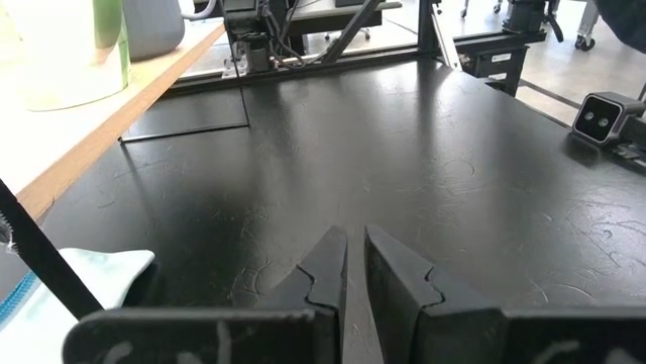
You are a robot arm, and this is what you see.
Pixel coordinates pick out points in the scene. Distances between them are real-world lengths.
distance from the spot at (164, 171) to the spot at (539, 36): 32.5 inches.
lens-to-spot at (557, 99) distance: 93.6 inches.
the spot at (564, 143) vs the spot at (539, 36) nearer: The spot at (564, 143).
far object the spot at (302, 39) vs the spot at (435, 233): The spot at (302, 39).
